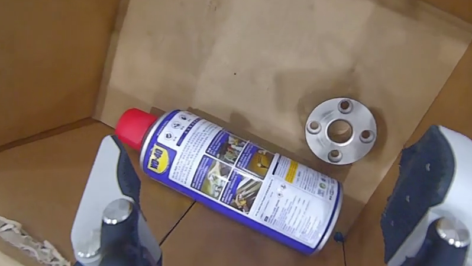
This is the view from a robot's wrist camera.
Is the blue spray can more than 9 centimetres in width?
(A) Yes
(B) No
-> B
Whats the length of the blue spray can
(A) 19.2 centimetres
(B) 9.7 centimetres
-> A
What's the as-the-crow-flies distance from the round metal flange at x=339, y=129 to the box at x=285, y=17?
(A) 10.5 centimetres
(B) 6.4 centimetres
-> A
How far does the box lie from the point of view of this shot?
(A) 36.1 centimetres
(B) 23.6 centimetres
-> B
